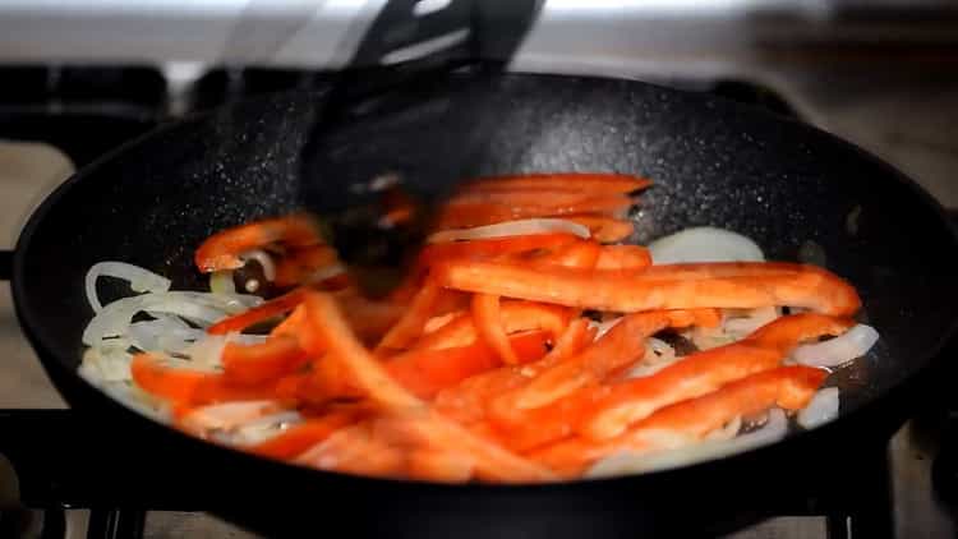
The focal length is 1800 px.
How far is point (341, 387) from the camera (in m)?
0.428
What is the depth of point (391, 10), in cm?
48.0
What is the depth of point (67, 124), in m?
0.602
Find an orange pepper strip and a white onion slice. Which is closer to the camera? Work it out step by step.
Orange pepper strip: at (659, 288), depth: about 47.7 cm
White onion slice: at (692, 450), depth: about 43.0 cm
Depths: 43.0 < 47.7
Answer: white onion slice
